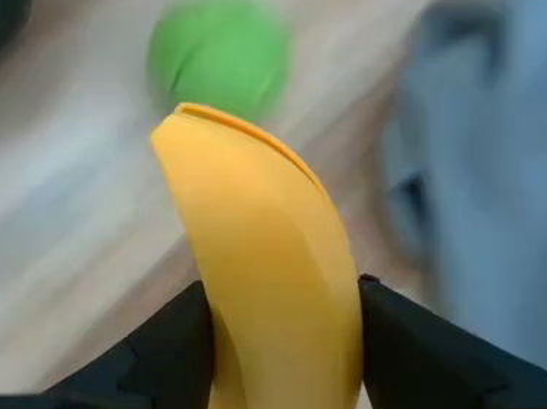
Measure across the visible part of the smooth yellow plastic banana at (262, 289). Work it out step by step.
Actual size: about 2.7 cm
Edge pixels: (209, 297), (356, 276)
Apparent size = sqrt((356 - 209)^2 + (297 - 276)^2) = 148 px
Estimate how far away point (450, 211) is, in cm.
18.5
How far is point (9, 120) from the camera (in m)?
0.182
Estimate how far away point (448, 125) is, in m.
0.181
